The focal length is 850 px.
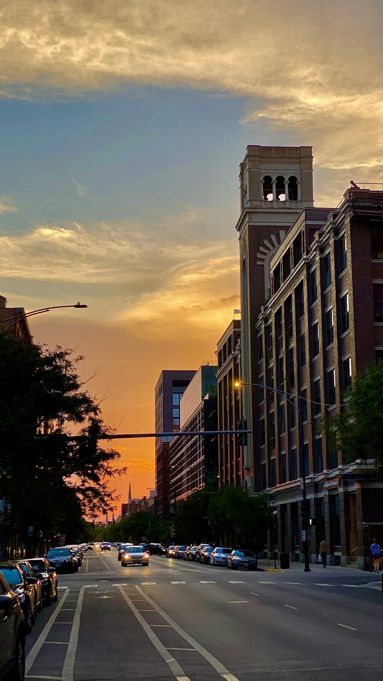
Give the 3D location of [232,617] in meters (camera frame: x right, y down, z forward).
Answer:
(0.95, 6.45, 20.01)

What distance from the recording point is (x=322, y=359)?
5851 centimetres

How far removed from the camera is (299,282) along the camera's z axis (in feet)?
218

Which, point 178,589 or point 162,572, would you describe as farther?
point 162,572

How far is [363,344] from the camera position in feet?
172

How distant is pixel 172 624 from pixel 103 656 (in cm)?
490

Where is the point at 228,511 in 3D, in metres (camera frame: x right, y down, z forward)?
(3.07, 14.28, 71.51)

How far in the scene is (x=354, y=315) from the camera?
173 feet

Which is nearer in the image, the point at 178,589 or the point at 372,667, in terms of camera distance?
the point at 372,667

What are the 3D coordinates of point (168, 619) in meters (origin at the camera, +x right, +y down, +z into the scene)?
(-0.54, 6.43, 19.76)

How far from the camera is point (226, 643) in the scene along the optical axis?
15.1 metres

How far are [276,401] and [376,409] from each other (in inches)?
1845

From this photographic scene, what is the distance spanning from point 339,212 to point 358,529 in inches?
790

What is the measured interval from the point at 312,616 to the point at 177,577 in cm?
2220

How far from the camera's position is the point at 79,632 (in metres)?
17.9

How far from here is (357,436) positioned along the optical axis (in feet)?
105

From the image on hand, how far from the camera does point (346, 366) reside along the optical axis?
180ft

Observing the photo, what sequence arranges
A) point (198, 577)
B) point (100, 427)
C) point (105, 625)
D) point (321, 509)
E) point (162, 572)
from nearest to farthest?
point (105, 625)
point (100, 427)
point (198, 577)
point (162, 572)
point (321, 509)

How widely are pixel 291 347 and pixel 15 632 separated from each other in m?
61.0

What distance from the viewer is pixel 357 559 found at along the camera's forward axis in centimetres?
5054

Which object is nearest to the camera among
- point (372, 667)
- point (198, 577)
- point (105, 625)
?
point (372, 667)

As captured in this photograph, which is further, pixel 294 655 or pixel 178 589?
pixel 178 589

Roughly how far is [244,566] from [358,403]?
25213mm
